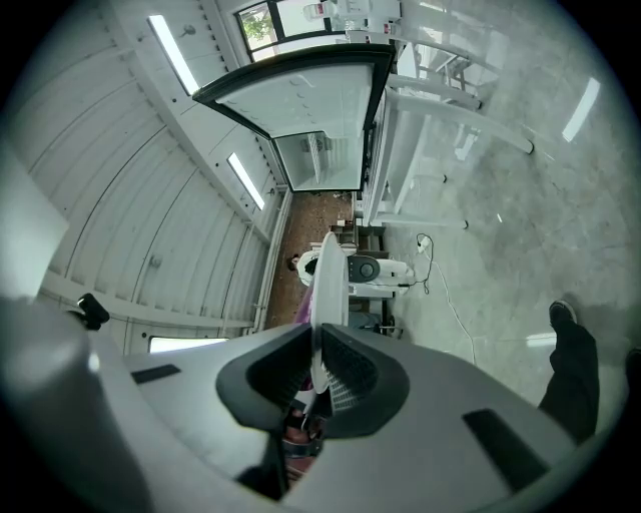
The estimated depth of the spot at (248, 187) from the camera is 2.36 meters.
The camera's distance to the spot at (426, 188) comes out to 1.41 meters.
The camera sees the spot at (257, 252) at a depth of 3.41 meters.
